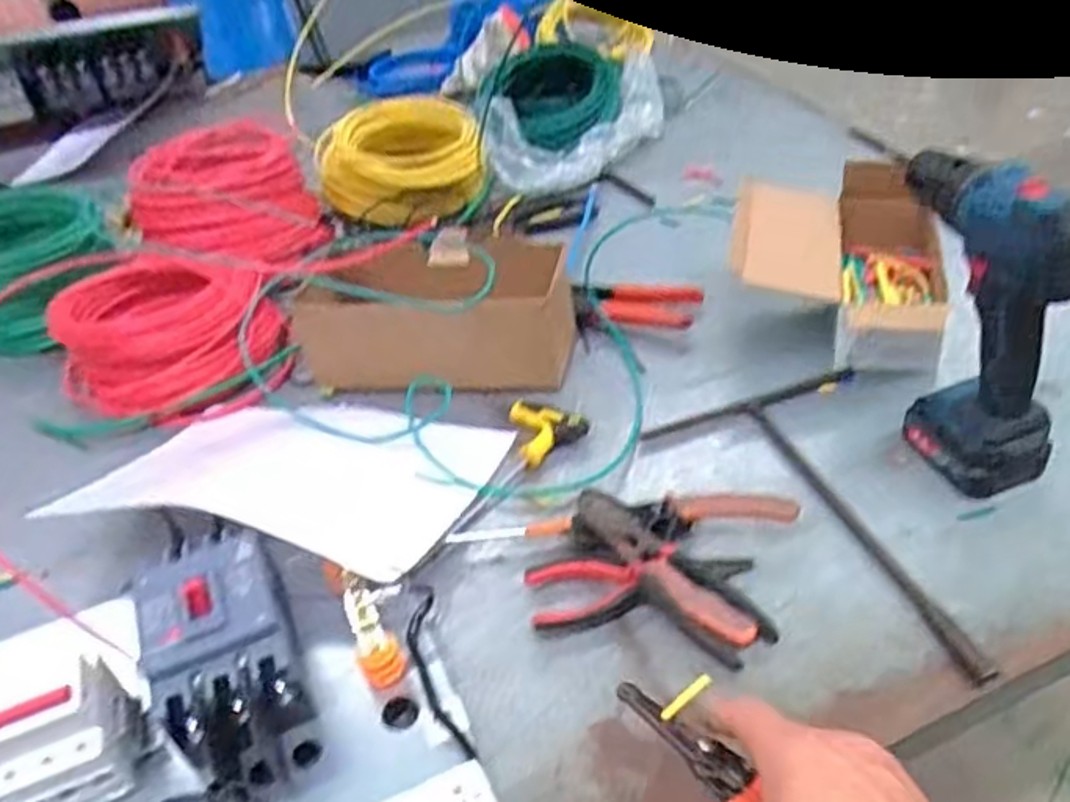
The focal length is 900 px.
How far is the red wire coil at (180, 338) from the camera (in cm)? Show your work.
Opposite edges: (48, 331), (288, 331)
Physical span: about 22.0 cm
Span in the image = 288 - 48 = 240 px
Distance from the camera = focal length * physical span / span in the image = 900 * 22.0 / 240 = 82.5 cm
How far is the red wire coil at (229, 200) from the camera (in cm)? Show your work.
Opposite edges: (129, 214), (326, 215)
Physical span: about 21.5 cm
Span in the image = sqrt((326 - 129)^2 + (215 - 214)^2) = 197 px
Distance from the camera = focal length * physical span / span in the image = 900 * 21.5 / 197 = 98.2 cm
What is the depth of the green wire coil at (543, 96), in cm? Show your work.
Opposite edges: (480, 96), (622, 96)
Physical span: about 18.0 cm
Span in the image = 622 - 480 = 142 px
Distance from the camera = focal length * physical span / span in the image = 900 * 18.0 / 142 = 114.1 cm
